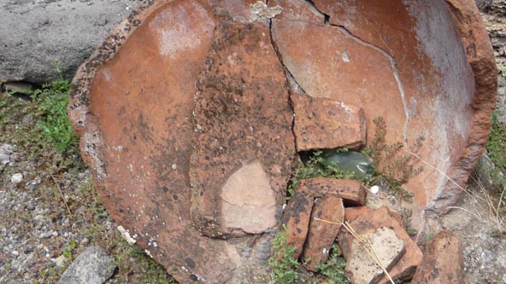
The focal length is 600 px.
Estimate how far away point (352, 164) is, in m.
2.920
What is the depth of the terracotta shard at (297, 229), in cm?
261.7
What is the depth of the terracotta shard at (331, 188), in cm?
271.3
